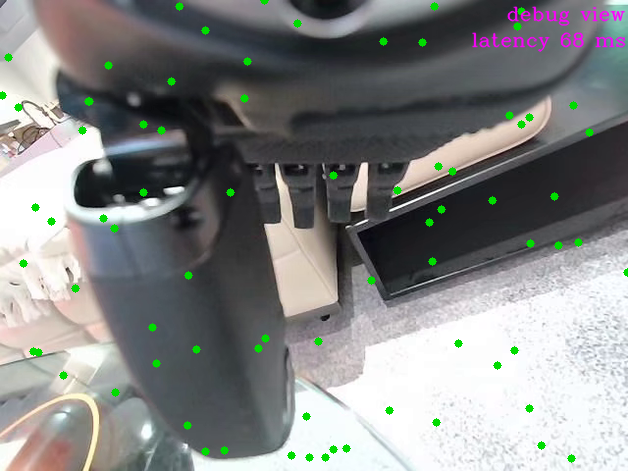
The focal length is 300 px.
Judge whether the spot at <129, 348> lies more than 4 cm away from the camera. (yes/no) Yes.
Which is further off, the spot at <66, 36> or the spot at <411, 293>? The spot at <411, 293>.
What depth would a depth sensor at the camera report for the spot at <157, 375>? Approximately 5.5 cm.
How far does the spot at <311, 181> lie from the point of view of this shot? Approximately 12.4 cm.
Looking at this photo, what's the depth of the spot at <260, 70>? Approximately 4.2 cm.
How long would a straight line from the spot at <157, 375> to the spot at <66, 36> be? Approximately 5.6 cm.
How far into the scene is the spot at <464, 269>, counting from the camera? Approximately 53.9 cm.
